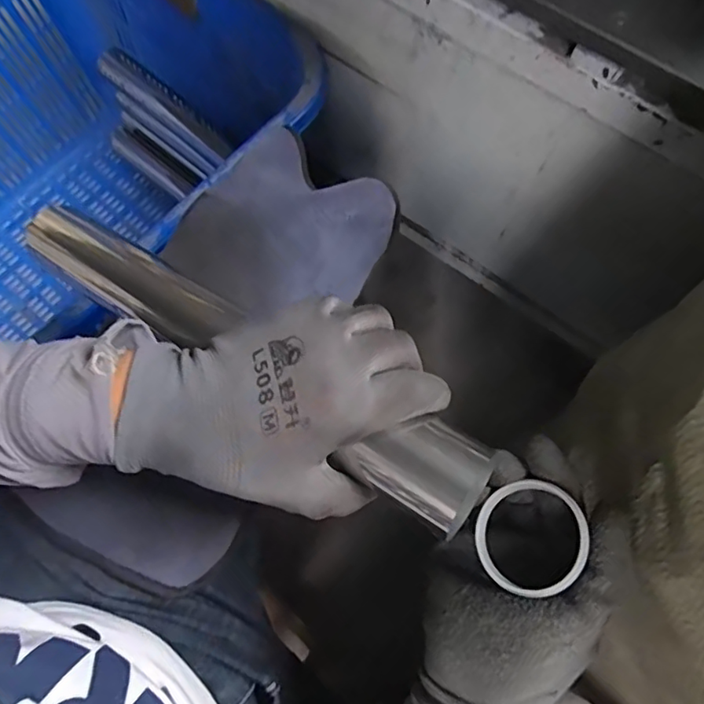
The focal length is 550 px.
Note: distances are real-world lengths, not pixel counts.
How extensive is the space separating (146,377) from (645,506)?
0.946 ft

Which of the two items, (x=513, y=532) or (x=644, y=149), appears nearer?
(x=513, y=532)

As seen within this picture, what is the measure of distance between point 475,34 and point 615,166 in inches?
7.14

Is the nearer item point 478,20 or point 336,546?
point 478,20

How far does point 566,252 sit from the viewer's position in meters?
0.65

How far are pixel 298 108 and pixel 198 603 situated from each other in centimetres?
48.1

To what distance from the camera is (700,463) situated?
283 millimetres

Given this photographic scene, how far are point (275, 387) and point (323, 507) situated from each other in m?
0.07

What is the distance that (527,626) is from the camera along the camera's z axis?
28.0 cm

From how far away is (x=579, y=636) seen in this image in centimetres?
27.2

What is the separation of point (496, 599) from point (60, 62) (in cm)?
98.1

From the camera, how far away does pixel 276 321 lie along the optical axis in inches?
11.02

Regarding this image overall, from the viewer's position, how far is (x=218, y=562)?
0.41 m

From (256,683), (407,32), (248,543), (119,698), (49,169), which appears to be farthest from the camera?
(49,169)

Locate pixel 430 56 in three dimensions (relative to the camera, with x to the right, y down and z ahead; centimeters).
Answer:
(8.0, -29.9, 55.3)

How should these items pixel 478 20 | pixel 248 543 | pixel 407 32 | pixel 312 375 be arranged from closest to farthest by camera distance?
pixel 312 375 → pixel 248 543 → pixel 478 20 → pixel 407 32

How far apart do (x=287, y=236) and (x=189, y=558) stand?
251 mm

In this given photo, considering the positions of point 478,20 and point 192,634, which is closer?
point 192,634

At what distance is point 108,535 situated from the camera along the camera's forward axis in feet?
1.27

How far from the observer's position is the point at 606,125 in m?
0.50

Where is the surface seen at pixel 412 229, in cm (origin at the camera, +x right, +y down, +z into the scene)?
(9.4, -19.1, 85.3)

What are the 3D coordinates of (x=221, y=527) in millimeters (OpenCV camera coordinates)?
(-100, 135, 419)

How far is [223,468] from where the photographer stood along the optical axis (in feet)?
0.87
